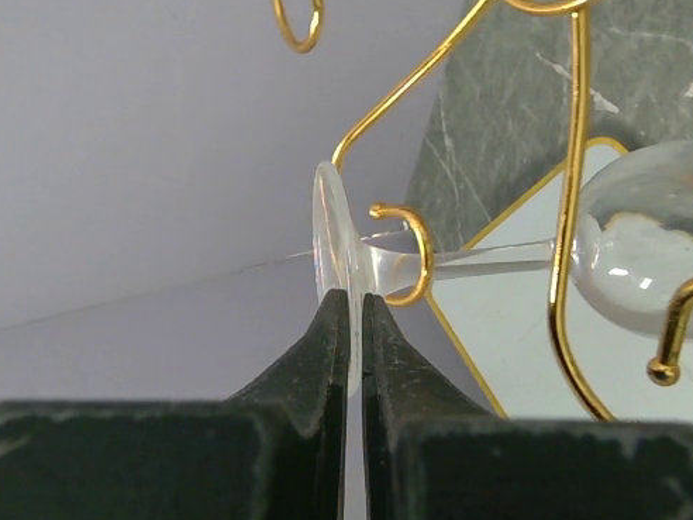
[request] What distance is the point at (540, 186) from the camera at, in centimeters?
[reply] 46.4cm
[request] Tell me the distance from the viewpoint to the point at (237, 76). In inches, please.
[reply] 20.3in
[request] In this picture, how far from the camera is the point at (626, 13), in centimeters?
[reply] 42.3cm
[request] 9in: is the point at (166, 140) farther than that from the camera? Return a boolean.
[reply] true
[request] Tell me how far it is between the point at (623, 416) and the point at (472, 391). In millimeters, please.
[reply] 224mm
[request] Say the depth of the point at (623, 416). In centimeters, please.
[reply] 39.4cm
